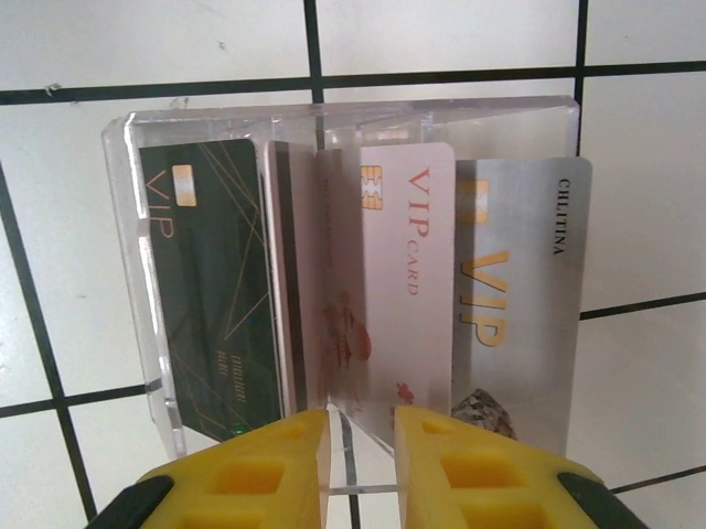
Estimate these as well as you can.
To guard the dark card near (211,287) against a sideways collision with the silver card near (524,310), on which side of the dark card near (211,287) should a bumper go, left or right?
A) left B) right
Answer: B) right
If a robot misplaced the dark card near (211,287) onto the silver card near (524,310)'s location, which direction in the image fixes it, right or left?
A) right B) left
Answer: B) left
